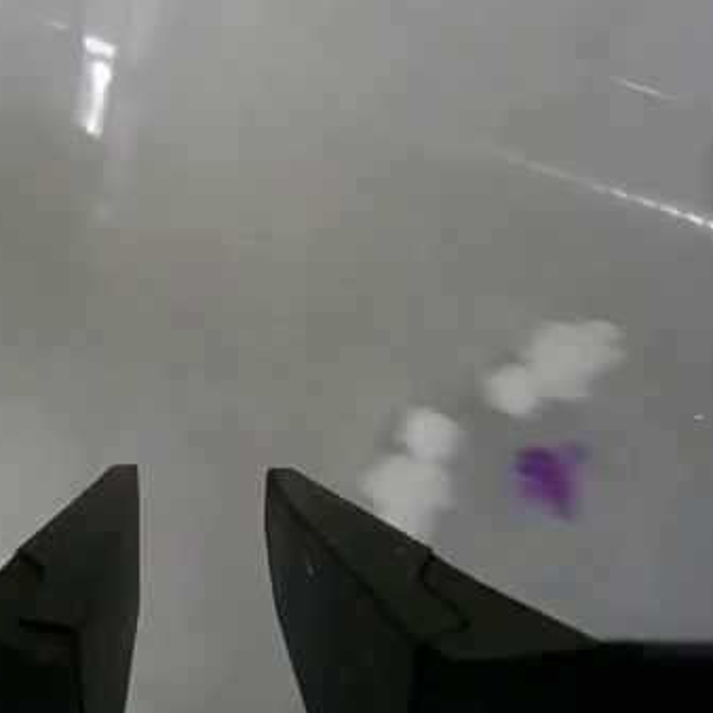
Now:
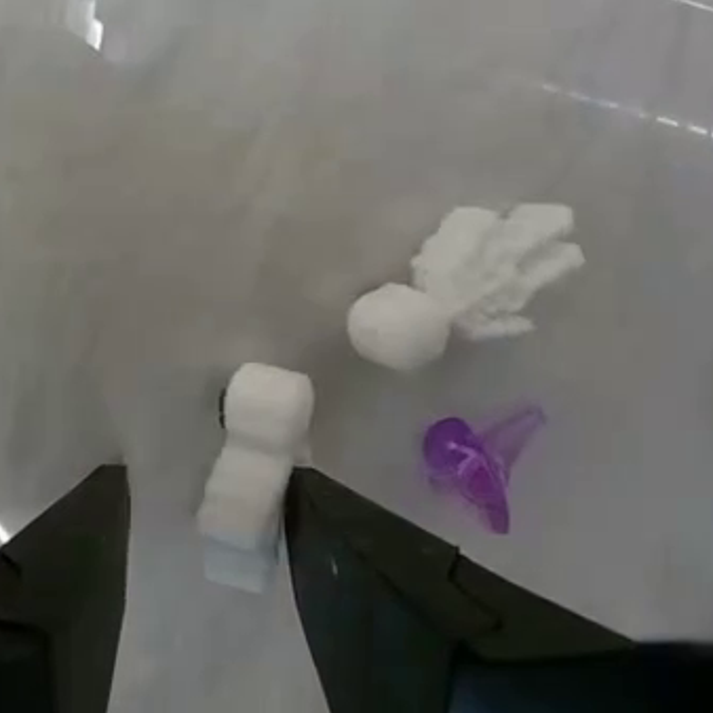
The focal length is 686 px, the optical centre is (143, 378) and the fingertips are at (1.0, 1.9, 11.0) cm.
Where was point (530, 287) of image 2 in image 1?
[585, 371]
